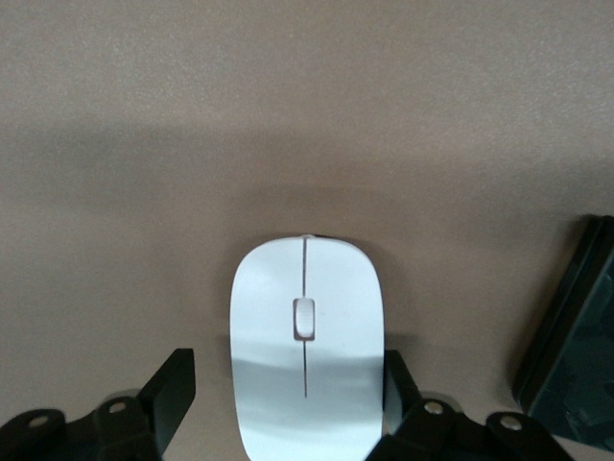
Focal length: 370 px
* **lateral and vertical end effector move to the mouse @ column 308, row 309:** Right 1.0 cm and up 3.9 cm
